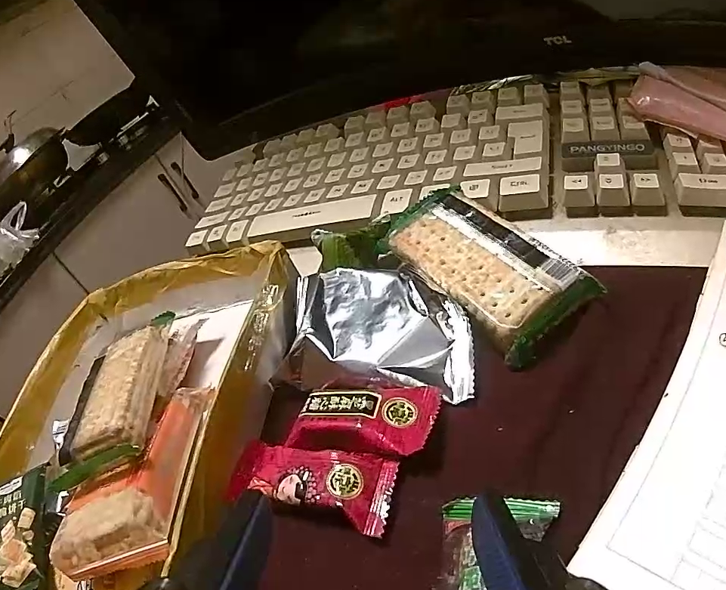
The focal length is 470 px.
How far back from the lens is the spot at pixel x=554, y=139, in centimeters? 25.6cm
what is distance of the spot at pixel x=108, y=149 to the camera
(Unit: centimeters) 112.6cm
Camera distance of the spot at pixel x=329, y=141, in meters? 0.346m
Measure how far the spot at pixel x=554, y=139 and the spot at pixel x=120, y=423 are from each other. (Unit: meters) 0.276m
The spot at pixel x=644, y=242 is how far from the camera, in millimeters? 194mm
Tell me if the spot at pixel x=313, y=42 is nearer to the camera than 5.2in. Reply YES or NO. NO
